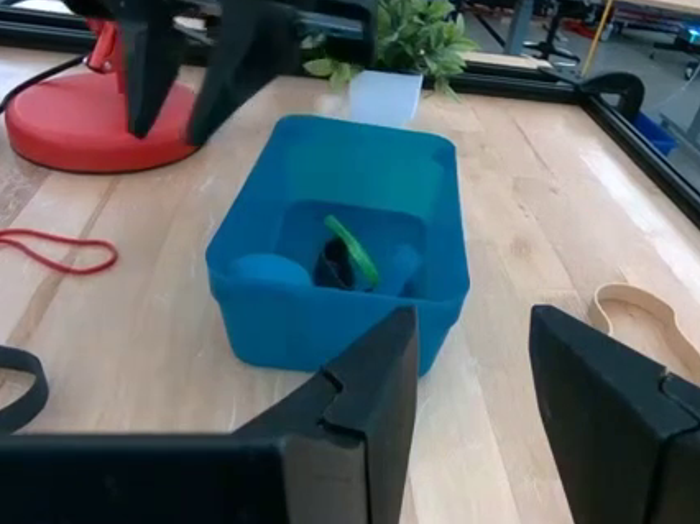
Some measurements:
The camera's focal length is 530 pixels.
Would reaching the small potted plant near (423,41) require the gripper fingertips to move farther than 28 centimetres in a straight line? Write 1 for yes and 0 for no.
1
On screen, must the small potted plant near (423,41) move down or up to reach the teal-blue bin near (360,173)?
down
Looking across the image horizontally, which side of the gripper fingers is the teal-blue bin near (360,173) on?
left
